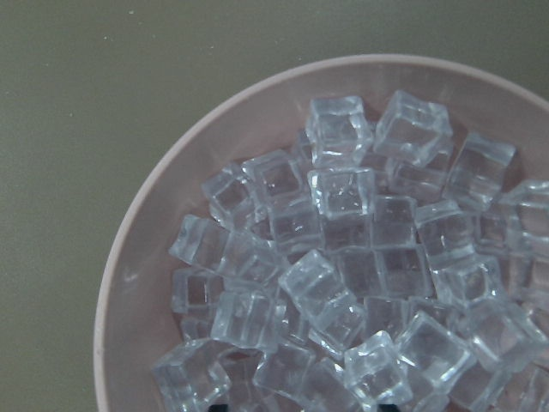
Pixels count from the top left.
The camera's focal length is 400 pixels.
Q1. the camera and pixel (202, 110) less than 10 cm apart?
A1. No

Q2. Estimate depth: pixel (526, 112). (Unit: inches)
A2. 5.8 in

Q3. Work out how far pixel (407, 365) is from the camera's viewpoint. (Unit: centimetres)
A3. 16.5 cm

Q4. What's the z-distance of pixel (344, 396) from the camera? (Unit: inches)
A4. 6.6 in

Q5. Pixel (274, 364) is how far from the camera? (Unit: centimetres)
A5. 17.0 cm

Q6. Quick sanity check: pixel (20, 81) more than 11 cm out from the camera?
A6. Yes

